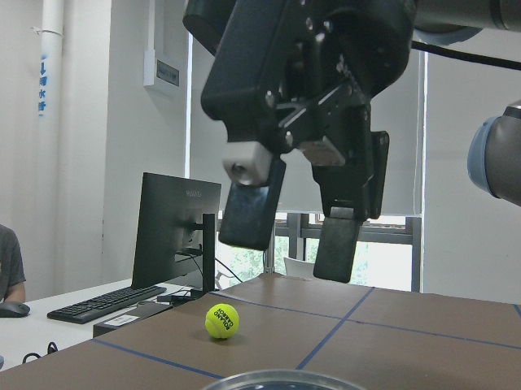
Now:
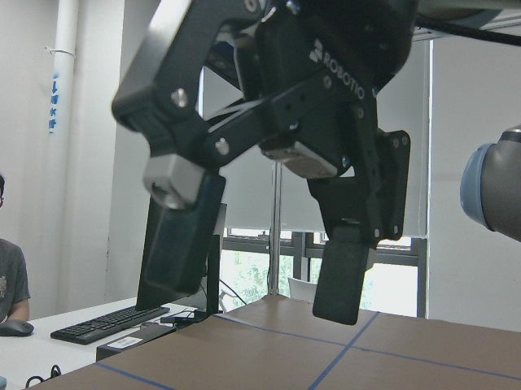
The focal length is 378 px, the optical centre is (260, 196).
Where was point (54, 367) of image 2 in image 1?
[51, 344]
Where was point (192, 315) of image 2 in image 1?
[189, 294]
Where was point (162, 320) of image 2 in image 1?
[159, 299]
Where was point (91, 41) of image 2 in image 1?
[79, 20]
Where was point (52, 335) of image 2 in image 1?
[49, 316]
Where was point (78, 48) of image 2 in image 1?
[66, 28]
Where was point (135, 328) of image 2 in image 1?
[132, 307]
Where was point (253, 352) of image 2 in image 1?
[250, 326]
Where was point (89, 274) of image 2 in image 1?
[85, 257]
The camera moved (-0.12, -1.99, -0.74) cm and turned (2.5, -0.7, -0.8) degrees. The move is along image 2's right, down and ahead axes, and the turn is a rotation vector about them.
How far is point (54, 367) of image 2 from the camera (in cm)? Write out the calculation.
Same point in image 1: (51, 344)
Lens distortion: small
With the camera's turn undone = (51, 344) rotated by (-2.5, 0.7, 0.8) degrees = (51, 359)
Parallax in y = 359 - 367 = -8 px, too small to triangulate
Depth ≈ 74.7 cm
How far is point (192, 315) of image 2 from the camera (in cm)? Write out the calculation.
Same point in image 1: (189, 294)
Lens distortion: small
With the camera's turn undone = (189, 294) rotated by (-2.5, 0.7, 0.8) degrees = (191, 311)
Parallax in y = 311 - 315 = -4 px, too small to triangulate
Depth ≈ 142.0 cm
